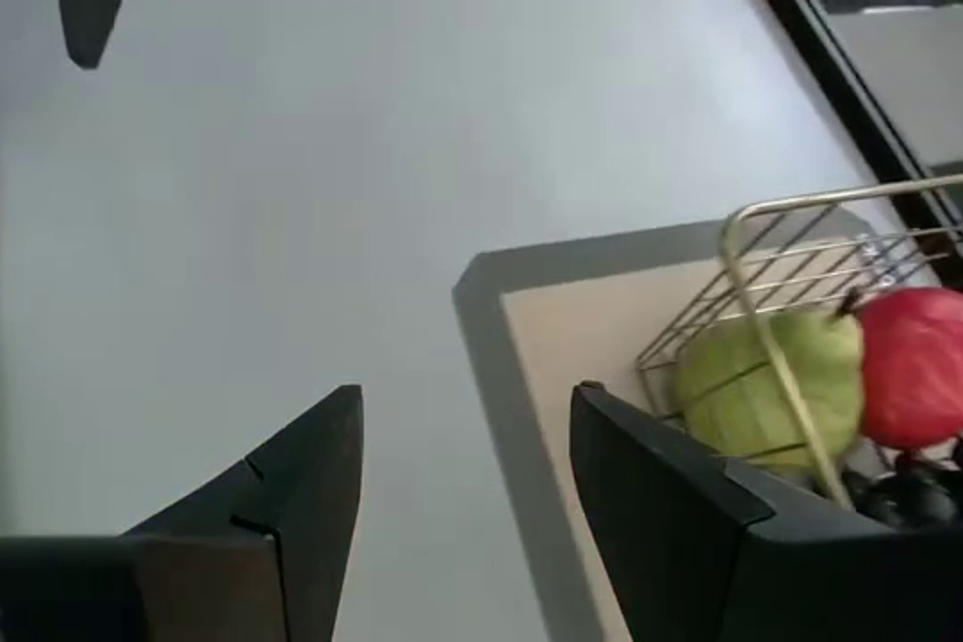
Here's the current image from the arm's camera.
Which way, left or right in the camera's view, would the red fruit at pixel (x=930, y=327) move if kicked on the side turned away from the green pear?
Left.
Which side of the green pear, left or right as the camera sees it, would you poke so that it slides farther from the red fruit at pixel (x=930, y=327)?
Right.
